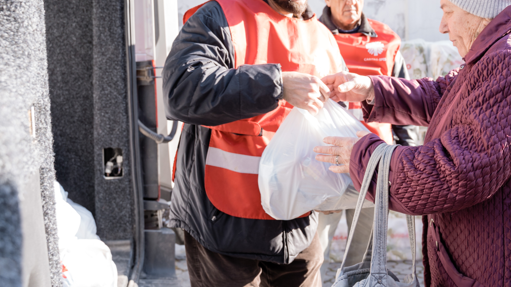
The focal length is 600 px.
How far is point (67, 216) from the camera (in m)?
2.32
